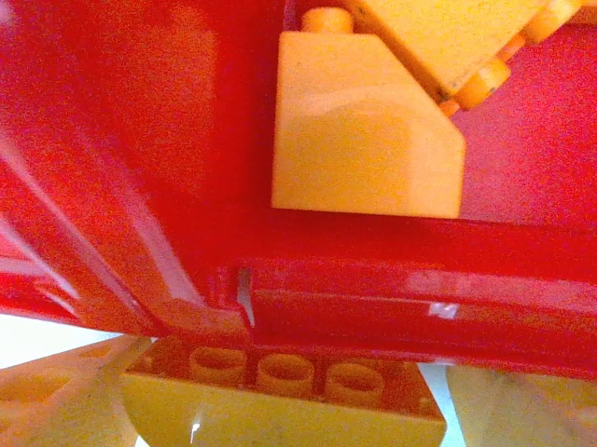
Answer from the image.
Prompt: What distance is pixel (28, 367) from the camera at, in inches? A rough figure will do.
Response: 3 in.

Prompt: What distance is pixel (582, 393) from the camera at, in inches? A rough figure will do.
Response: 3 in.

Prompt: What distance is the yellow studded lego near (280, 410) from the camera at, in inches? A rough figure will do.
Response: 3 in.

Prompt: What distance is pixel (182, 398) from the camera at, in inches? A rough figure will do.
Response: 3 in.

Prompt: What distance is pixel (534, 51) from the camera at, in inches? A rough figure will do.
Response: 3 in.

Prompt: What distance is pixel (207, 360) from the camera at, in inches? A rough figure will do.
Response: 3 in.

